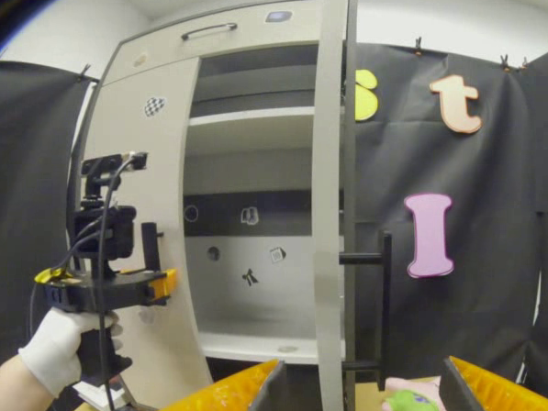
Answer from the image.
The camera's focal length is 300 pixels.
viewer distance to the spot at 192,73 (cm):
19.7
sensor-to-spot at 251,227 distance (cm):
32.8
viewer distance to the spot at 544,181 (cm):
30.2
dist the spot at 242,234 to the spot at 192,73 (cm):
20.2
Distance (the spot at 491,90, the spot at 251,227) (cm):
44.5
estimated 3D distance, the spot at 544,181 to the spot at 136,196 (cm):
50.8
